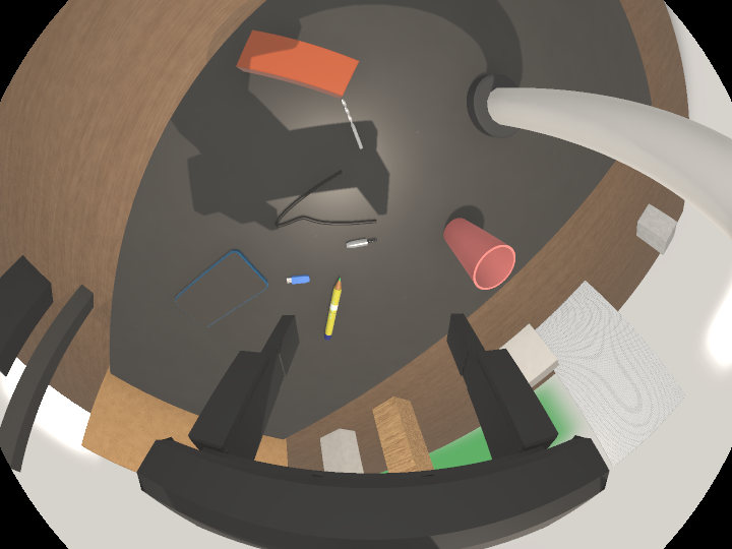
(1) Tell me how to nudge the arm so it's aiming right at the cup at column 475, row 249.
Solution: Just 4.8 inches right and 0.9 inches up.
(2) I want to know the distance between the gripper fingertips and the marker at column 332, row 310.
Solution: That's about 8.7 inches.
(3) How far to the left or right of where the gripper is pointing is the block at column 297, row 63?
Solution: Looks like 2.8 inches left.
